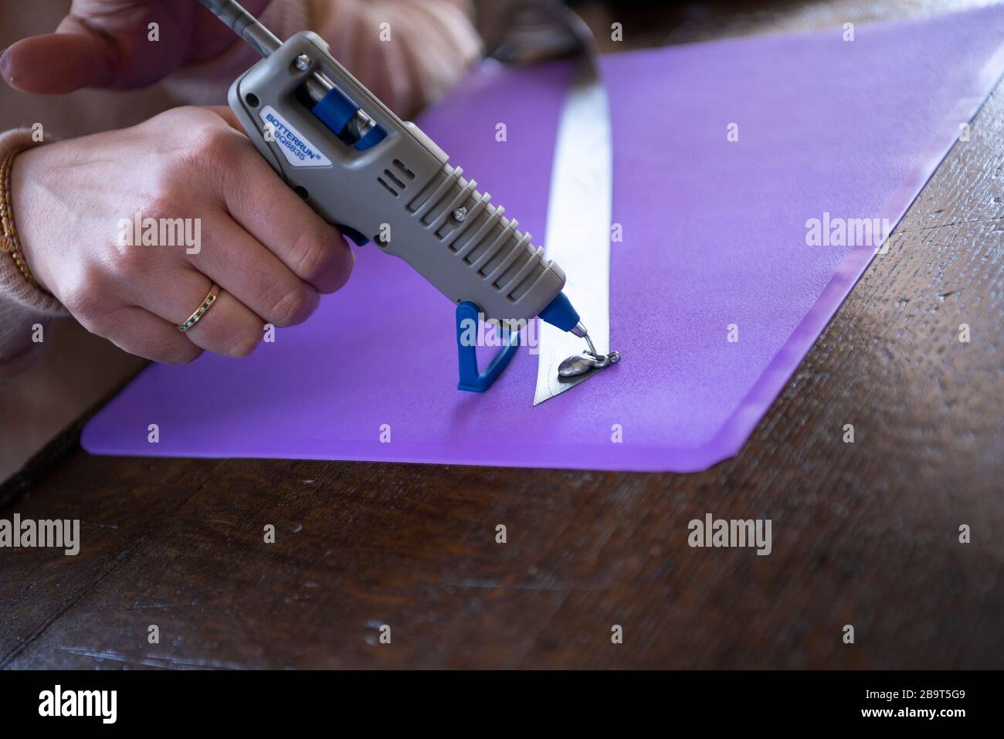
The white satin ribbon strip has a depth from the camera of 54.1 centimetres.
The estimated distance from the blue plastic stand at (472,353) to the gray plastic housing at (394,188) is 6.1 centimetres.
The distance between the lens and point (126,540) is 43.5 centimetres.
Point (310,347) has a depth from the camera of 52.0 centimetres.
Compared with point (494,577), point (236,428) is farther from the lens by 10.0 centimetres.
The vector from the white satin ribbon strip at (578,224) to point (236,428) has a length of 15.5 centimetres.
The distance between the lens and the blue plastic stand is 45.2 centimetres.
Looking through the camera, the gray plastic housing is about 42.5 centimetres away.
